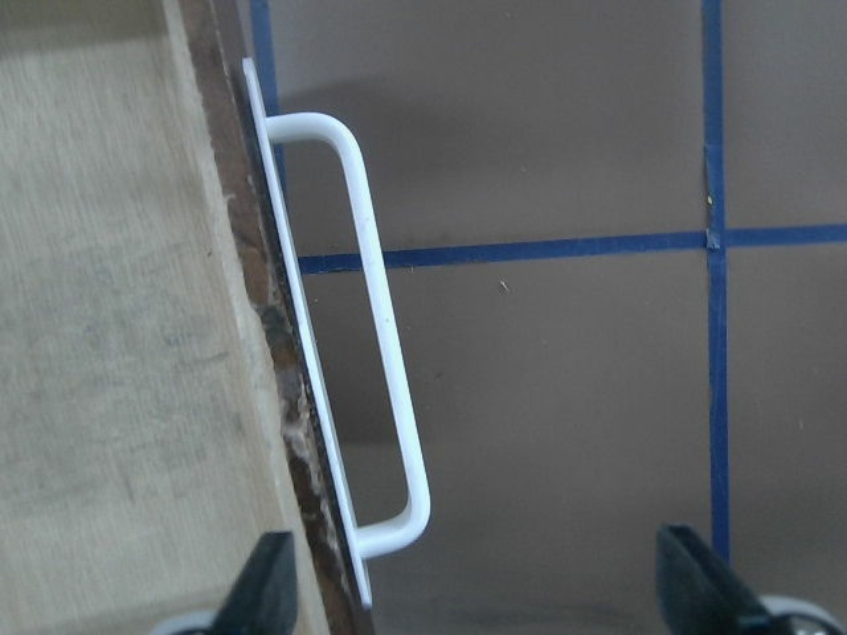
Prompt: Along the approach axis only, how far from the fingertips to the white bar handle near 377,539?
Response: Approx. 2.8 in

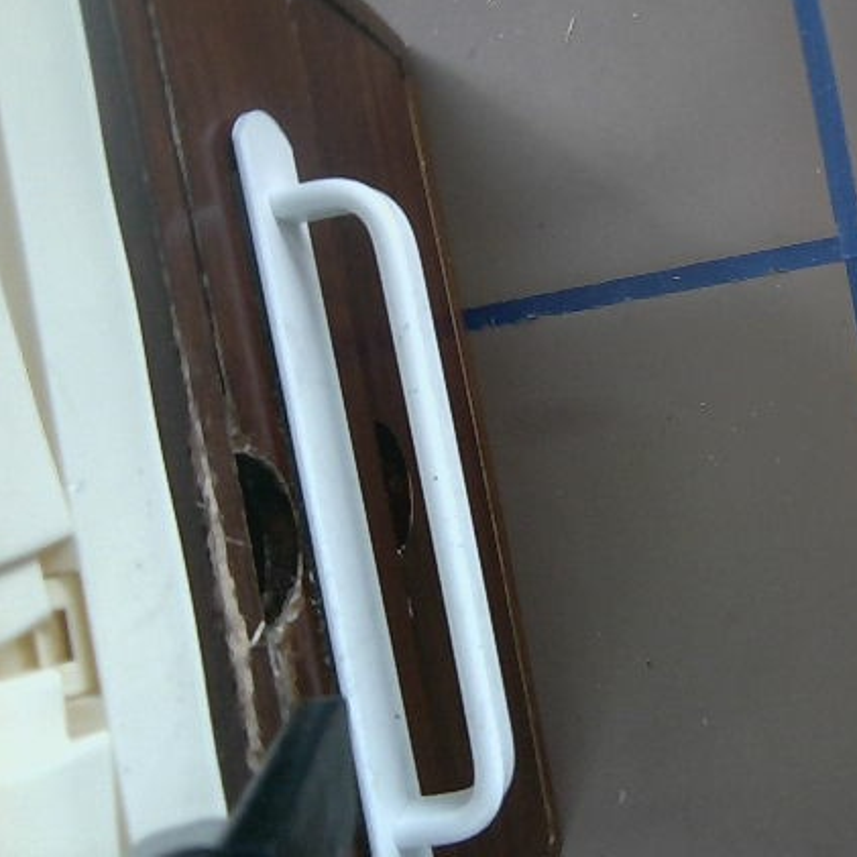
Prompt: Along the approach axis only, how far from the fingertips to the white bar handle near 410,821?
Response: Approx. 2.6 in

